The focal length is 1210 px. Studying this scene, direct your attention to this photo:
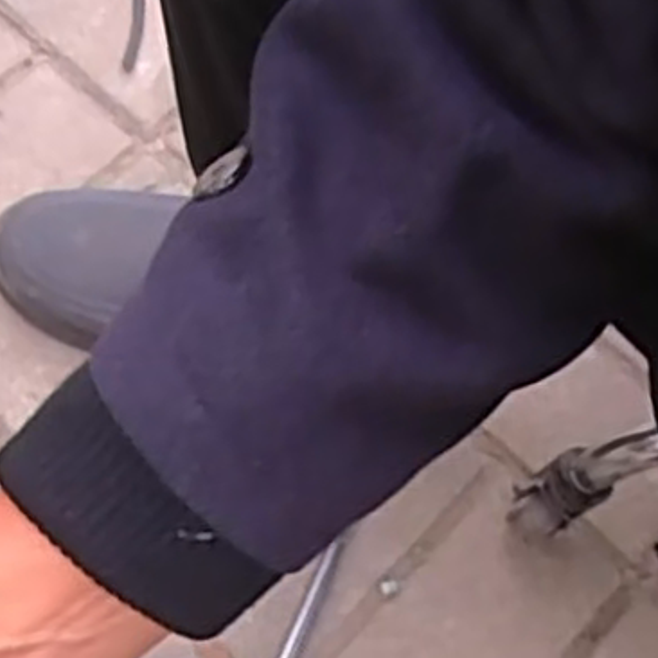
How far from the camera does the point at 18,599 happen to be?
12.21 inches

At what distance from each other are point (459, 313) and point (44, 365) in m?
0.457

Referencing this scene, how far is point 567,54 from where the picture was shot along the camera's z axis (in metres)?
0.288

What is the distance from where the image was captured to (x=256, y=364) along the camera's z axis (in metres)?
0.299

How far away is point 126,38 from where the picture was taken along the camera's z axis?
0.809 m

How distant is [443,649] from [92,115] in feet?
1.322

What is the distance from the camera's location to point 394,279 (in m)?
0.310

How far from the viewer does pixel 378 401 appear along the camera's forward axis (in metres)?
0.309

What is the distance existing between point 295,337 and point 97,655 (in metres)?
0.103

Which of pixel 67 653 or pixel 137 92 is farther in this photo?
pixel 137 92

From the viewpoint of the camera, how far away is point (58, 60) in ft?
2.650

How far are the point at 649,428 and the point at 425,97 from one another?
38.0 cm

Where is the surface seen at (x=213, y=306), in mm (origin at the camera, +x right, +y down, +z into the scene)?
(-30, -6, 307)

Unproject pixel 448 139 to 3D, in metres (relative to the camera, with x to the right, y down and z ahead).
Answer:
(0.029, -0.046, 0.294)

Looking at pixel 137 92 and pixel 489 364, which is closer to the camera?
pixel 489 364

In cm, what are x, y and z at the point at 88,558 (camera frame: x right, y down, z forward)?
(-6.1, 5.8, 30.7)

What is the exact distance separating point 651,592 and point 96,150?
17.19 inches

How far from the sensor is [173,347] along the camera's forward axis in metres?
0.309

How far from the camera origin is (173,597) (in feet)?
1.039

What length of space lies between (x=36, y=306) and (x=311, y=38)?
42.8cm
